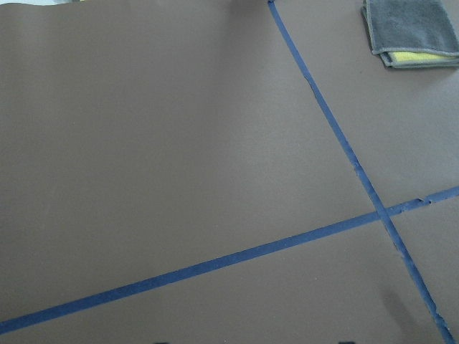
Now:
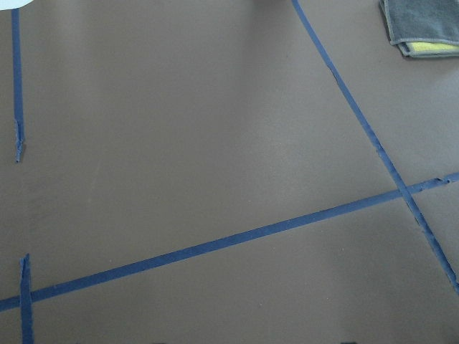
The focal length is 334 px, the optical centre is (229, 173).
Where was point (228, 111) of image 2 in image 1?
[198, 127]
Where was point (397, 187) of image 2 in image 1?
[375, 209]
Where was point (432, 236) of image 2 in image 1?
[411, 262]
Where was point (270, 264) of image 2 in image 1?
[237, 295]
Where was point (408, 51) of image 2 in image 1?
[390, 62]
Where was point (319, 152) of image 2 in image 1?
[294, 171]
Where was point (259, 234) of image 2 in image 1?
[227, 263]
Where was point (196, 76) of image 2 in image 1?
[165, 89]
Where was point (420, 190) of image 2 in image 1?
[400, 212]
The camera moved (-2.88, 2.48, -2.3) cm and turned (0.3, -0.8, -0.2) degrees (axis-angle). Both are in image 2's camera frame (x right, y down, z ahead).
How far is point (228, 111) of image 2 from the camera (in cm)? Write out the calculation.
Match in image 1: (198, 127)
Lens distortion: small
With the camera's turn undone = (198, 127) rotated by (-0.3, 0.8, 0.2) degrees = (203, 129)
Parallax in x = 203 - 228 = -25 px
Pixels from centre = 203 - 229 = -26 px
Depth = (focal length * move right - pixels from centre * move ahead) / parallax = (334 * (-2.88) - (-26) * (-2.3)) / (-25) = (-961.92 - 59.8) / (-25) = -1021.72 / (-25) = 40.9 cm
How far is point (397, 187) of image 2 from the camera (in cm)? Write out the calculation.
Match in image 1: (375, 209)
Lens distortion: small
With the camera's turn undone = (375, 209) rotated by (-0.3, 0.8, 0.2) degrees = (381, 212)
Parallax in y = 212 - 187 = 25 px
Pixels from centre = 212 - 173 = 39 px
Depth = (focal length * move down - pixels from centre * move ahead) / parallax = (334 * 2.48 - 39 * (-2.3)) / 25 = (828.32 - (-89.7)) / 25 = 918.02 / 25 = 36.7 cm
